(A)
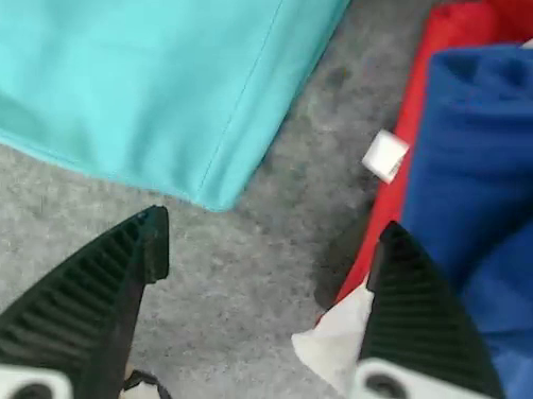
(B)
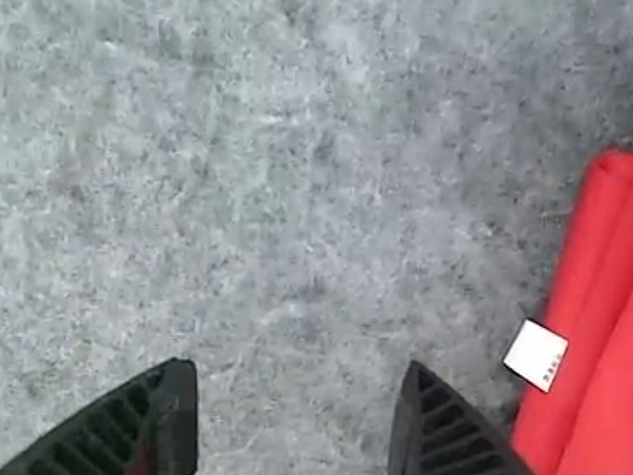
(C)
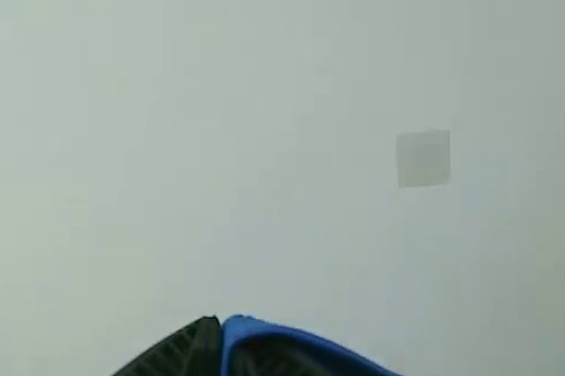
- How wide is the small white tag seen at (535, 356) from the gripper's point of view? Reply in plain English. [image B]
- roughly 1.4 cm
